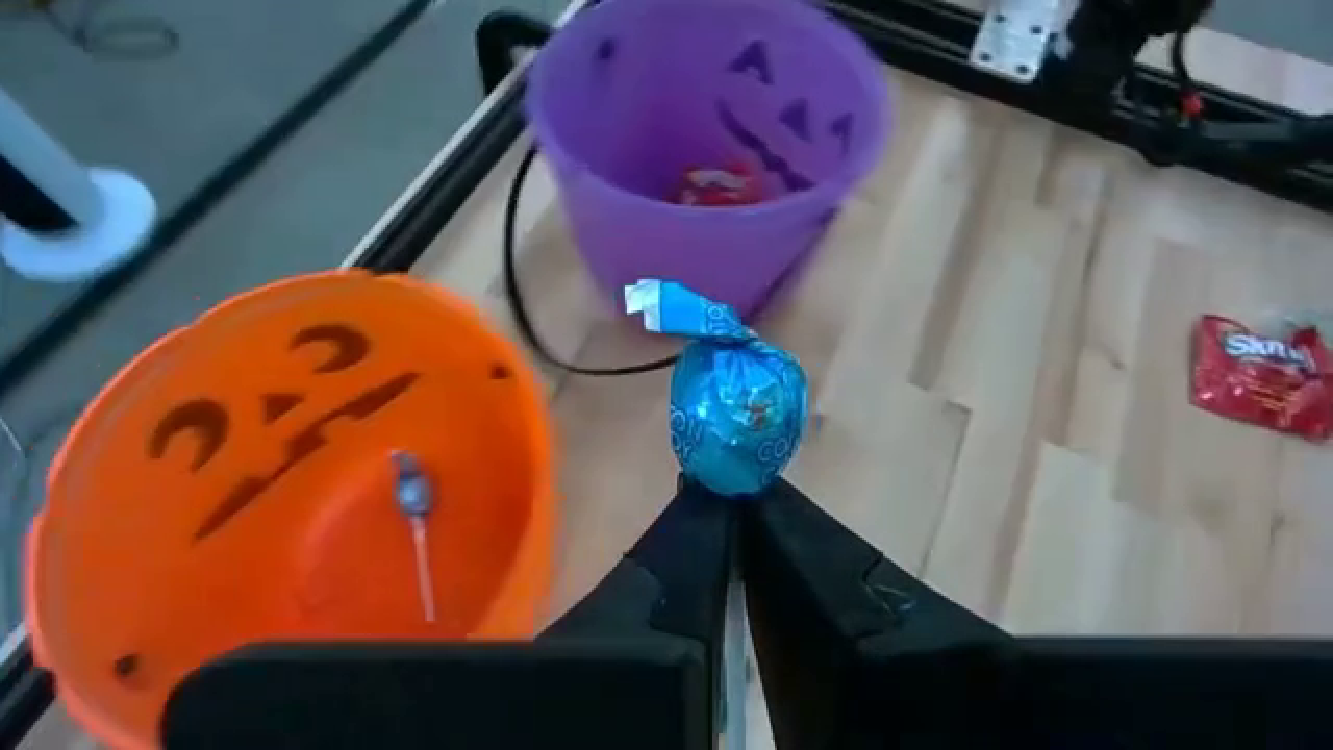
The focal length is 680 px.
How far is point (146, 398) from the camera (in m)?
0.259
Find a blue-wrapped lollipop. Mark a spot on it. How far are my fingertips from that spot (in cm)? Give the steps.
Where the fingertips would meet: at (735, 499), depth: about 11.0 cm
Blue-wrapped lollipop: at (736, 413), depth: about 9.7 cm
Ahead = object depth - fingertip depth = 9.7 - 11.0 = -1.3 cm
Right of the fingertips: about -0.1 cm
Down from the fingertips: about -1.4 cm
Total distance = sqrt(ahead^2 + right^2 + down^2) = sqrt((-1.3)^2 + (-0.1)^2 + (-1.4)^2) = 1.9 cm
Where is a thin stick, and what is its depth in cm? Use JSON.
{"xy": [415, 523], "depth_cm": 35.3}
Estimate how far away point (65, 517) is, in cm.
22.9
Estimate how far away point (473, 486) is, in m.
0.358
